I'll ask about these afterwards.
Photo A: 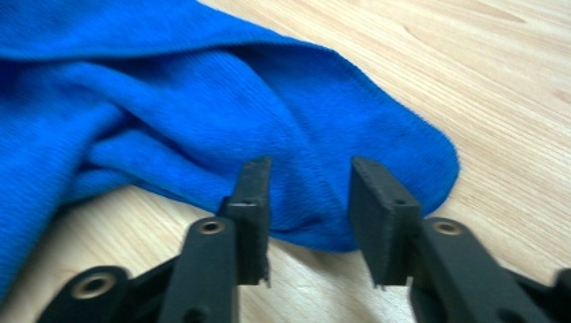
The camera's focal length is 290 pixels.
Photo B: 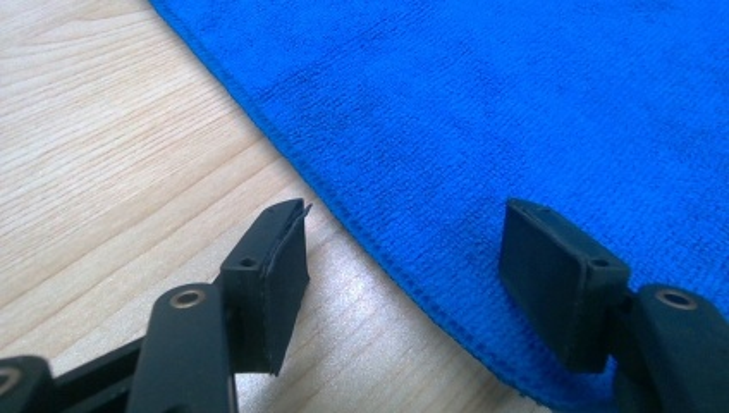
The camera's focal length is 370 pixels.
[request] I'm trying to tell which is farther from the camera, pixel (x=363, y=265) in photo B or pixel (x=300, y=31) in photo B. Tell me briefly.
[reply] That would be pixel (x=300, y=31) in photo B.
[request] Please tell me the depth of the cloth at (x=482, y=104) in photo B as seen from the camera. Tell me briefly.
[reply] Around 13.4 cm.
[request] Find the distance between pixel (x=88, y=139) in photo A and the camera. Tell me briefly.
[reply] I'd say 12.0 cm.
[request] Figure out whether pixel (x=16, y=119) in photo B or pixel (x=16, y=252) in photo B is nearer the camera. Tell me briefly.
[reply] Pixel (x=16, y=252) in photo B is closer.
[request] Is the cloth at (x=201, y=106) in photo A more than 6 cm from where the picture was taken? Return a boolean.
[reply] True
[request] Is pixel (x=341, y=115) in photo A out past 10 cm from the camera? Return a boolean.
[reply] True
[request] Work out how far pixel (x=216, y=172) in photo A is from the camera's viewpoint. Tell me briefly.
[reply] The camera is 12.0 cm from pixel (x=216, y=172) in photo A.
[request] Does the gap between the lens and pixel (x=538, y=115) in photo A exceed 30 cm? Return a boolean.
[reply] False
